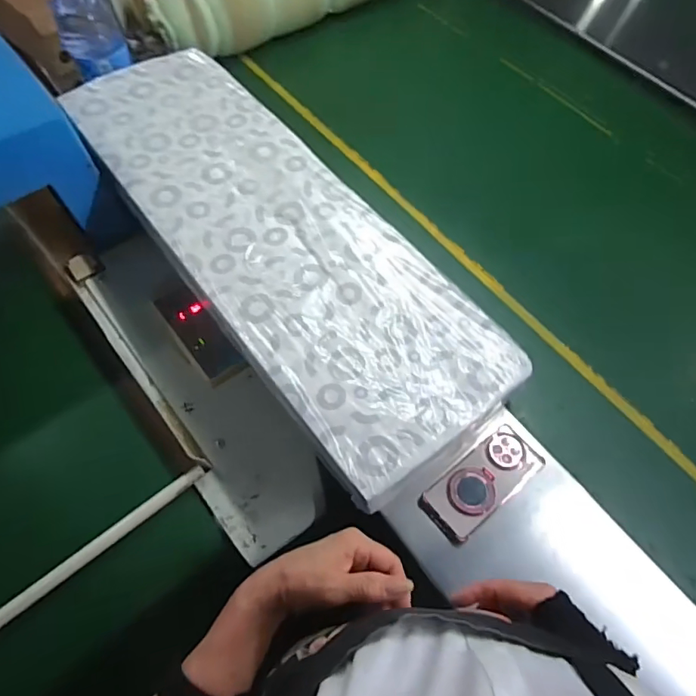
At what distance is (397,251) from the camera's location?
73.7 centimetres

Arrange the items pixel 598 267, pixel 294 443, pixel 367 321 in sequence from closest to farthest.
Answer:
pixel 367 321, pixel 294 443, pixel 598 267

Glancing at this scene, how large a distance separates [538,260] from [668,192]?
0.485 metres

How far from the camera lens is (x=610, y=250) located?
146.3 centimetres

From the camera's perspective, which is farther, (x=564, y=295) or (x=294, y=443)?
(x=564, y=295)

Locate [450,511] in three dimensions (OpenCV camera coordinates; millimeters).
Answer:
(130, 209, 631)

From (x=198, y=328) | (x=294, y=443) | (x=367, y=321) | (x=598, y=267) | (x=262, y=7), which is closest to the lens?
(x=367, y=321)

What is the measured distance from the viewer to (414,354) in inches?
26.03

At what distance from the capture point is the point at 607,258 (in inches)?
58.22

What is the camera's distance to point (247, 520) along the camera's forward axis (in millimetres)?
712

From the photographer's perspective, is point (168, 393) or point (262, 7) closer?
point (168, 393)

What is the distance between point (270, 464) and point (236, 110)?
608mm

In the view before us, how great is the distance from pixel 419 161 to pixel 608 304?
0.738 meters

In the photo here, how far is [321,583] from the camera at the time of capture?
360 mm

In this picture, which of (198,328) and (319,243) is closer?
(319,243)

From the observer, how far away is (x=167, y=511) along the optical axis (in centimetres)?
75.7

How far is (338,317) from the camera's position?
69.0 centimetres

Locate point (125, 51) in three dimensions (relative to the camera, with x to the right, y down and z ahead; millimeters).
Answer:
(-419, -559, 1003)

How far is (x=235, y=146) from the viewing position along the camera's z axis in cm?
86.3

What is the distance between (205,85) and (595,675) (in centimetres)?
100.7

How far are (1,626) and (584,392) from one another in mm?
893

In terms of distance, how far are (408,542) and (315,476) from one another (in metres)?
0.183

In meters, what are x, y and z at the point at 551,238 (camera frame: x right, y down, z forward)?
(0.671, -0.360, 1.646)
